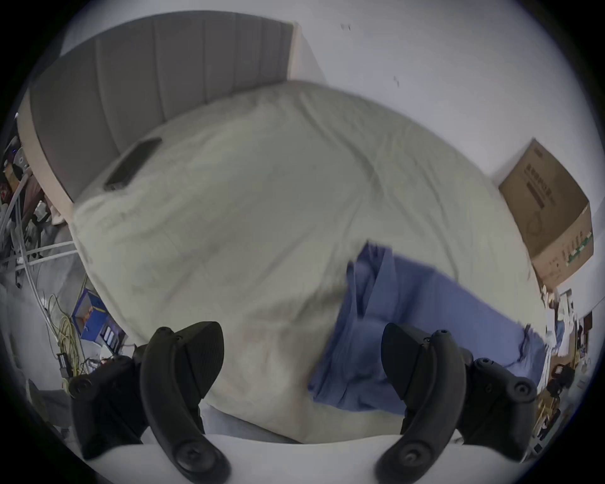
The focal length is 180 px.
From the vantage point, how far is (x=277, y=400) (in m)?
0.114

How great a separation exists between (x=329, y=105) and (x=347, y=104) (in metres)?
0.119

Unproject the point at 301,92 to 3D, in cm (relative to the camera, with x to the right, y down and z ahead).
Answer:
(-0.5, -62.9, 57.5)

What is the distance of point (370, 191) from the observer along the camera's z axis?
26.8 centimetres

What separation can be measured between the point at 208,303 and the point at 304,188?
0.190 m

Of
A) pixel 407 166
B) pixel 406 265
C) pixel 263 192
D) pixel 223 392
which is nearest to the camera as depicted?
pixel 223 392

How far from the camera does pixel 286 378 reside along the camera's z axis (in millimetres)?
125

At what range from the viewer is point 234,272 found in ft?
0.555

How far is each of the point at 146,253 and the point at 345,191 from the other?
28.1 cm

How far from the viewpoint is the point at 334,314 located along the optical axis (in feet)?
0.535

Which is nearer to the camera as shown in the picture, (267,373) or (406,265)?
(267,373)

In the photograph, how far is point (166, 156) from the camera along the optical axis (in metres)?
0.252

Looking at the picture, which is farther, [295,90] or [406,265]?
[295,90]

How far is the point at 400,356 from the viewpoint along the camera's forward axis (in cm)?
7.1

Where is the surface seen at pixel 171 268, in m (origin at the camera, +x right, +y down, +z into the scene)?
(-0.140, 0.028, 0.158)

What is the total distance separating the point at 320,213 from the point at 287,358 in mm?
169

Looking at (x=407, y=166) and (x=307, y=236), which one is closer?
(x=307, y=236)

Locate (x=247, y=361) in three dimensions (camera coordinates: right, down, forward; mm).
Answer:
(-48, 103, 128)

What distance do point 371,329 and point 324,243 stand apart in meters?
0.105

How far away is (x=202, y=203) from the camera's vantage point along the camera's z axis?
20.7 centimetres

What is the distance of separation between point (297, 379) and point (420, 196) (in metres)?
0.354

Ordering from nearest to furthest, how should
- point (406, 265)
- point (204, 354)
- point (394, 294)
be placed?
point (204, 354) < point (394, 294) < point (406, 265)

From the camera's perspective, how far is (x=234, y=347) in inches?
5.22
